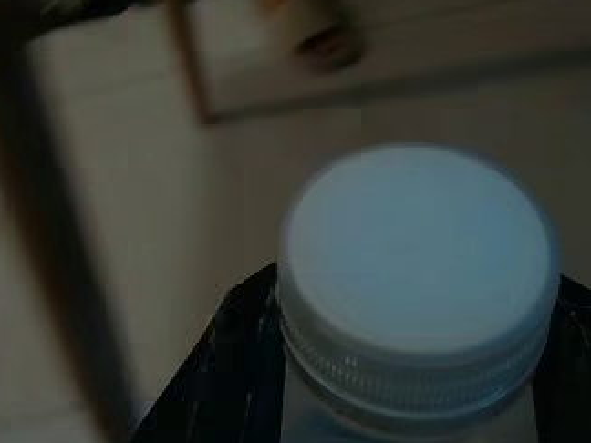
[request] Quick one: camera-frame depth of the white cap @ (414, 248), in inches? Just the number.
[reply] 3.2
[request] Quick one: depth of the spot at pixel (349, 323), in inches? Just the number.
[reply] 3.0
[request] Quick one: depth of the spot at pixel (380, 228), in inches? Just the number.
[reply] 3.2
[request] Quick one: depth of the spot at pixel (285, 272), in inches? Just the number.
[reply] 3.2
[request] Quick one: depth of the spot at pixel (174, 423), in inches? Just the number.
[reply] 2.9
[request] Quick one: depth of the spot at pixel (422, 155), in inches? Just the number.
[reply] 3.5
